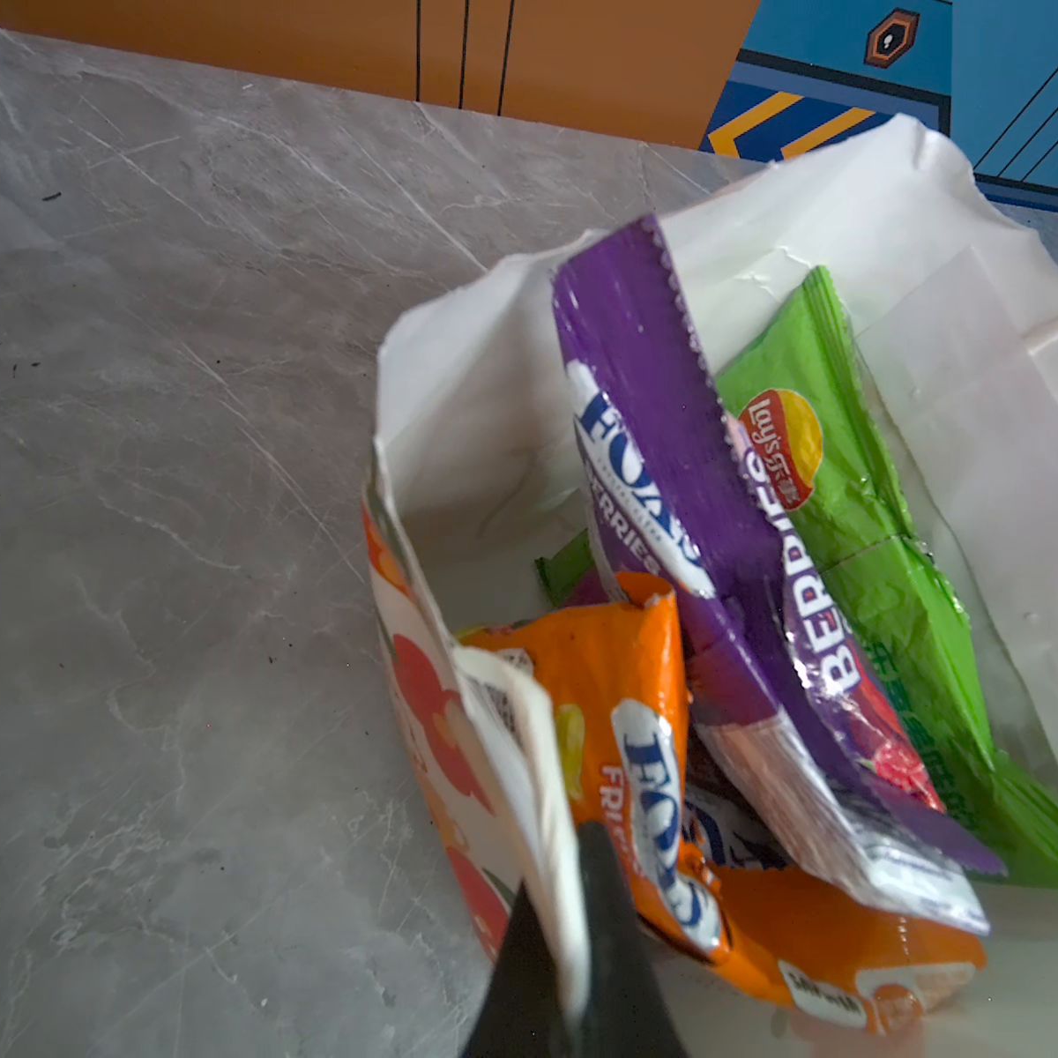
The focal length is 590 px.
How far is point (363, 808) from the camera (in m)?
0.299
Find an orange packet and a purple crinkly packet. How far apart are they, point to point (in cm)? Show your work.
Orange packet: pixel (854, 964), depth: about 12.7 cm
Purple crinkly packet: pixel (649, 394), depth: about 10.8 cm
Offset across the image: about 12.0 cm
Depth offset = 12.7 - 10.8 = 1.9 cm
Straight-line distance = sqrt(offset across the image^2 + depth offset^2) = sqrt(12.0^2 + 1.9^2) = 12.1 cm
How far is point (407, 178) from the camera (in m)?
0.477
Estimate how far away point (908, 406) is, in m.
0.182
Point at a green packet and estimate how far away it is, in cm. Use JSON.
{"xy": [790, 391], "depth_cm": 19.6}
